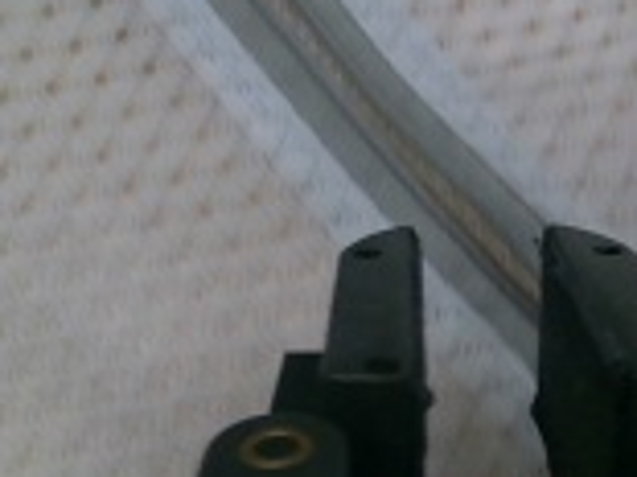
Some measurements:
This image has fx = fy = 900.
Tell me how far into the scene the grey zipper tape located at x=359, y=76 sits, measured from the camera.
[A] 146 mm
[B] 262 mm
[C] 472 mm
A
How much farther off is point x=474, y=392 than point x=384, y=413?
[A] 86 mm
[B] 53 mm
B
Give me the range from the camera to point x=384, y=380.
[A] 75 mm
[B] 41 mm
A
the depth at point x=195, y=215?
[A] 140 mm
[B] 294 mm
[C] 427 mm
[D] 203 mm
A
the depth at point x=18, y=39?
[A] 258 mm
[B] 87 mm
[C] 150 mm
C
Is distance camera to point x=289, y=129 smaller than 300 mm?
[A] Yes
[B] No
A
